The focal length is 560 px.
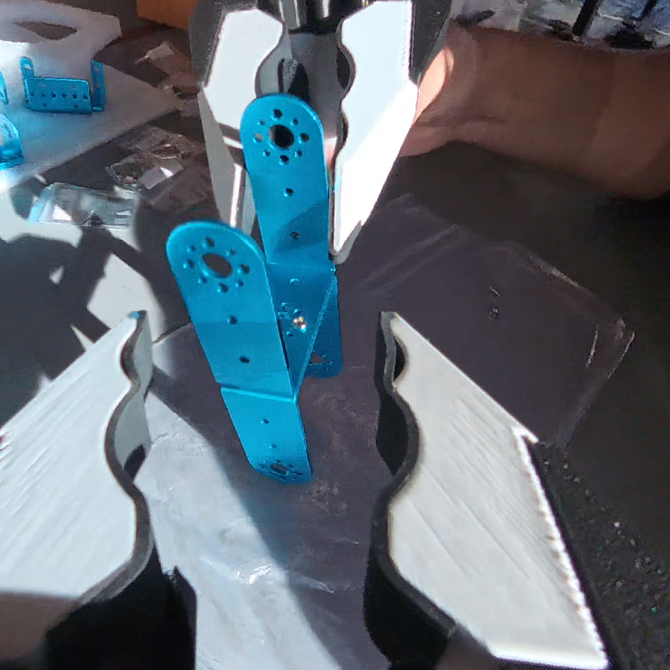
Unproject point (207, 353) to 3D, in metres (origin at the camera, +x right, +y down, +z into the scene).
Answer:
(-0.038, 0.006, 0.159)

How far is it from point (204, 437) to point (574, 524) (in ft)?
0.595

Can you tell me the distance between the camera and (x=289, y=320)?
0.582ft

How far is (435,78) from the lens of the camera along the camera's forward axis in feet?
0.949

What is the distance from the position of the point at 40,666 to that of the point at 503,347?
285 mm

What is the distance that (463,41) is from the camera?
0.313 meters

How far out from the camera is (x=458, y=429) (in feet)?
0.315

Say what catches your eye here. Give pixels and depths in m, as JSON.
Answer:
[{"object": "blue metal bracket", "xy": [254, 337], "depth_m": 0.153}]

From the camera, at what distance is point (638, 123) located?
0.364 meters

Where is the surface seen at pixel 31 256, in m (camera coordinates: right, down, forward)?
(-0.170, -0.042, 0.294)

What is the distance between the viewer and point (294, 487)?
228 mm

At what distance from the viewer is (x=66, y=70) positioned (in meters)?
0.430

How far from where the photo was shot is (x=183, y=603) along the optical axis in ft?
0.613
